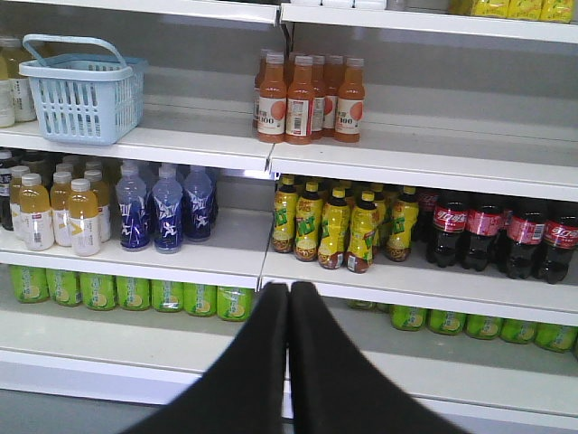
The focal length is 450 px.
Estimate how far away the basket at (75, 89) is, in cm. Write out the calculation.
Real size ≈ 21.1 cm
Opposite edges: (31, 86), (141, 95)
Apparent size = √((141 - 31)² + (95 - 86)²) = 110 px
Distance = focal length × real size / apparent size = 450 × 21.1 / 110 = 86.3 cm
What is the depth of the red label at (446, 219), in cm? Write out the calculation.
Real size ≈ 6.8 cm
Opposite edges: (434, 217), (465, 223)
Apparent size = √((465 - 434)² + (223 - 217)²) = 32 px
Distance = focal length × real size / apparent size = 450 × 6.8 / 32 = 95.6 cm
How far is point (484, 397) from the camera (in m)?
1.106
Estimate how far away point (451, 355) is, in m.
1.229
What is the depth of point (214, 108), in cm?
112.5
